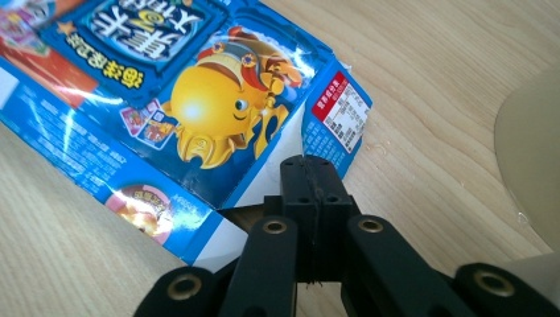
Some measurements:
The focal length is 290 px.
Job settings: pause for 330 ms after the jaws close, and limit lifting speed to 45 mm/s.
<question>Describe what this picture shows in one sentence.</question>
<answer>A black gripper is at the edge of a blue snack package with a yellow cartoon octopus on it, lying on a light wood-grain surface.</answer>
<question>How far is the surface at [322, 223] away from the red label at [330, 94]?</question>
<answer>69 millimeters</answer>
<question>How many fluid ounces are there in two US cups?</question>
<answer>Two US cups hold 16 US fluid ounces.</answer>
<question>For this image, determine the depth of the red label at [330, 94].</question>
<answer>127 millimeters</answer>
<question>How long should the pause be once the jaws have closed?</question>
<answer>330 ms</answer>
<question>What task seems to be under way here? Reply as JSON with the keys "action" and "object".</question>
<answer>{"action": "grasping", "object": "blue snack package"}</answer>
